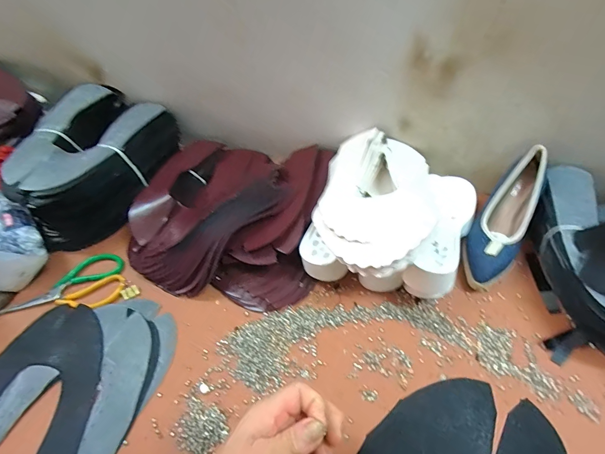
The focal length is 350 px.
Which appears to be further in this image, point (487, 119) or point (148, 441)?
point (487, 119)

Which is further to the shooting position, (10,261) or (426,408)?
(10,261)

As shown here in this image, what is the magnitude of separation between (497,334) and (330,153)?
415 millimetres

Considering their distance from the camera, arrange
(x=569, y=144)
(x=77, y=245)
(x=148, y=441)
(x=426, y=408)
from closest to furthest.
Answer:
(x=426, y=408)
(x=148, y=441)
(x=569, y=144)
(x=77, y=245)

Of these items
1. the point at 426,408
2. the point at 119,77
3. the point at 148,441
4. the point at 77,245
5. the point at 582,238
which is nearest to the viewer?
the point at 426,408

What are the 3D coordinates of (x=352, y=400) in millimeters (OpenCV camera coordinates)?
(68, 236, 471)

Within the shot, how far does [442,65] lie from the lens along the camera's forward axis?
1.700 feet

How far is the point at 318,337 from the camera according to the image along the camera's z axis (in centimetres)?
52.2

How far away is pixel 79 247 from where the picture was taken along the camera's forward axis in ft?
2.05

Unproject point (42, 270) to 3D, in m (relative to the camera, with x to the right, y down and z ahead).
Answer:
(-0.447, 0.075, 0.596)

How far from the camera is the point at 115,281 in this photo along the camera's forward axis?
1.910 ft

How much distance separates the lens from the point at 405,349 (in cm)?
50.5

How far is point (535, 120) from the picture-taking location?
545 millimetres

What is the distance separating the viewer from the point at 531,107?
0.54 metres

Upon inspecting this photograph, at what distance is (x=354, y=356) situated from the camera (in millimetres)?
503

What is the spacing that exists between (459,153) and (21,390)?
775 millimetres

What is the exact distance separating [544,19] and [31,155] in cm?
80.6

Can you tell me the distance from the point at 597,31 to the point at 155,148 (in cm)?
70.5

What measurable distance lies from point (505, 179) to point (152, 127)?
0.62 m

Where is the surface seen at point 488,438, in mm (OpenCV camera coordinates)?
(145, 164, 269)

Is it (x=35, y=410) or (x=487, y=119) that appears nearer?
(x=35, y=410)

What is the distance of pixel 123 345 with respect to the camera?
1.696 ft

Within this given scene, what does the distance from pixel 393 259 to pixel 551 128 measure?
357 mm
